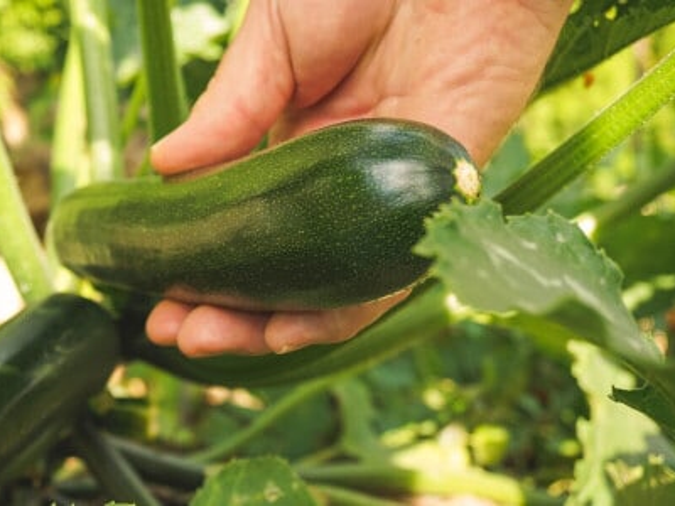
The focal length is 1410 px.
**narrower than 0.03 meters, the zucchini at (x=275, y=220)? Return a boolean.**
False

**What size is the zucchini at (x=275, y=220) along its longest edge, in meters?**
0.184 meters.

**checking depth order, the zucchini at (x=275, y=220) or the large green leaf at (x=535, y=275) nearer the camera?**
The large green leaf.

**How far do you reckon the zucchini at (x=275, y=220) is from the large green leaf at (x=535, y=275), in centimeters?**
12.9 centimeters.

